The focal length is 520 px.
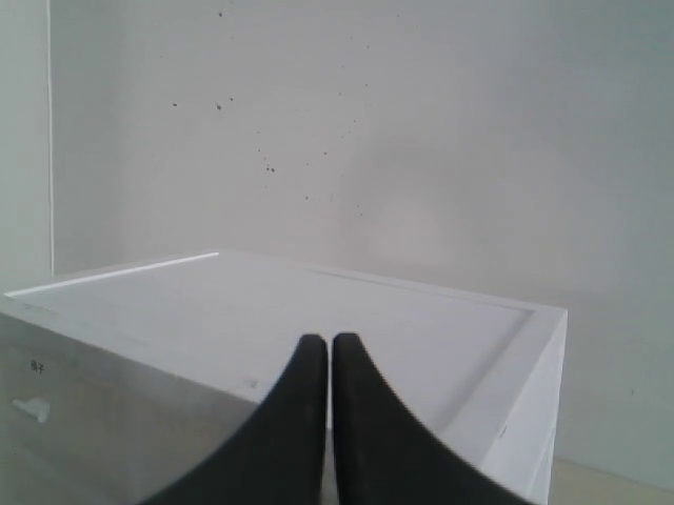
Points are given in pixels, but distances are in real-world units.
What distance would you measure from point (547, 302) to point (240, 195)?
0.434 metres

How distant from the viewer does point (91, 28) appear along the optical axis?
847mm

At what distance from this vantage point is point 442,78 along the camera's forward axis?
60.5cm

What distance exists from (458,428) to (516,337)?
118mm

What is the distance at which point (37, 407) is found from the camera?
0.306 m

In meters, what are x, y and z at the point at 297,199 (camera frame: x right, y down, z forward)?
(-0.052, -0.047, 0.714)

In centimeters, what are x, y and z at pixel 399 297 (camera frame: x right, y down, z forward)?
(4.6, 4.6, 37.2)

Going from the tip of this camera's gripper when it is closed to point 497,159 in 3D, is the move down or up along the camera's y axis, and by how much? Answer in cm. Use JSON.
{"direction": "up", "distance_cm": 11.6}

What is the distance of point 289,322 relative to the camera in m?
0.312

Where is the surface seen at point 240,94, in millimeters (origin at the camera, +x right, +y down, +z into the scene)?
(-133, -196, 734)

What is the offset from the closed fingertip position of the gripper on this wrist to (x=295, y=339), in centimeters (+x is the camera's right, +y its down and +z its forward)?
(-2.1, 2.7, 16.6)

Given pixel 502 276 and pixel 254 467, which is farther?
pixel 502 276

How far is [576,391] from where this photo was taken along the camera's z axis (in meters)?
0.586

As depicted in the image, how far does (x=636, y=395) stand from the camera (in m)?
0.559

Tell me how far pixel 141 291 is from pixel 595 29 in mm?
498

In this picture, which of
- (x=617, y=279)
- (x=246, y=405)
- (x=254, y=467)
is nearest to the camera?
(x=254, y=467)

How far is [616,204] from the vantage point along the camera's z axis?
0.543 m

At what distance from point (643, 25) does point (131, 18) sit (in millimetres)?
694

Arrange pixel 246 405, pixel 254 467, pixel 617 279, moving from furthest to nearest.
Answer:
pixel 617 279, pixel 246 405, pixel 254 467

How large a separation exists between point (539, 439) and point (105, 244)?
2.571 ft

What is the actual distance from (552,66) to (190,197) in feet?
1.738

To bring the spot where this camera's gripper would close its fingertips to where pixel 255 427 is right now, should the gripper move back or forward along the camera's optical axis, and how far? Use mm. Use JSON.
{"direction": "back", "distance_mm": 43}

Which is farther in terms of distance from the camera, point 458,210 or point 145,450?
point 458,210

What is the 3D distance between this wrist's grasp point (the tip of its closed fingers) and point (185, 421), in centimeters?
14.4

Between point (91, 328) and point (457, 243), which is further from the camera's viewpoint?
point (457, 243)

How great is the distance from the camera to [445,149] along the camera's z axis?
61.4 centimetres

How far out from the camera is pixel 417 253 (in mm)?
645
